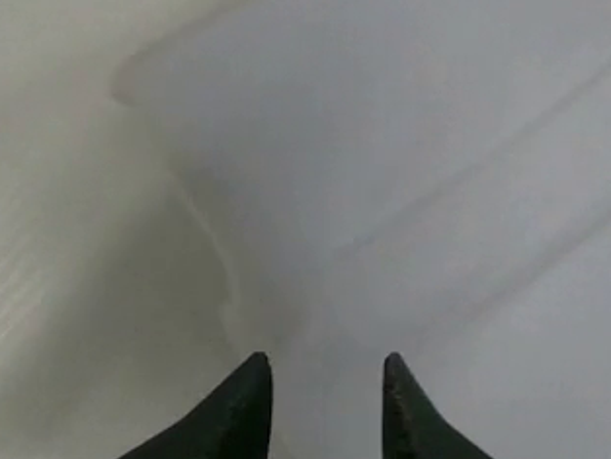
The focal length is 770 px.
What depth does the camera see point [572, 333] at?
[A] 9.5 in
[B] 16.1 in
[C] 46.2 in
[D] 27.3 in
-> A
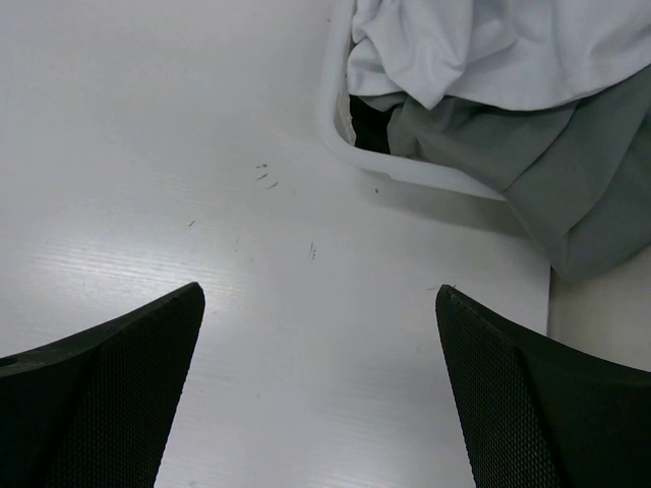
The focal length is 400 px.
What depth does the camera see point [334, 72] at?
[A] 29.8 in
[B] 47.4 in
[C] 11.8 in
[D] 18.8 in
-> C
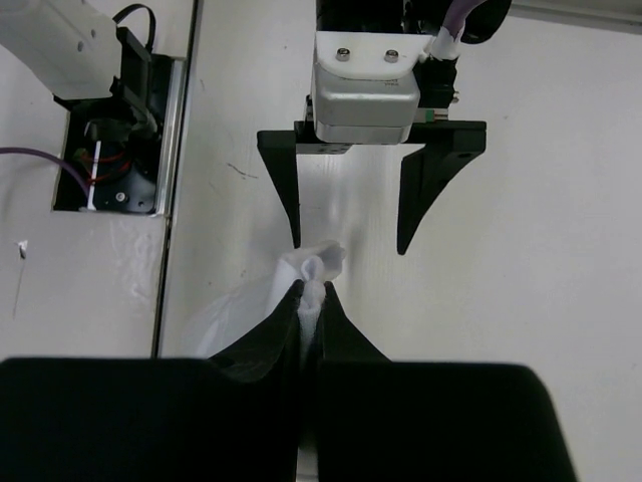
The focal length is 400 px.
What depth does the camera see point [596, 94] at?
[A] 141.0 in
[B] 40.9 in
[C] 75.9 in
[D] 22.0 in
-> D
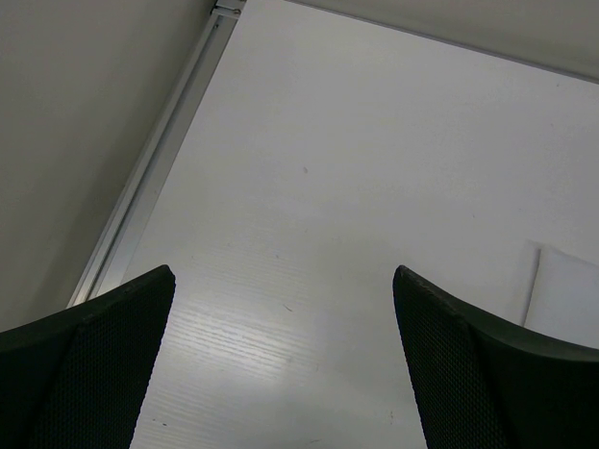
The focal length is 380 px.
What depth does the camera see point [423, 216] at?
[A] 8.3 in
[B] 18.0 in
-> B
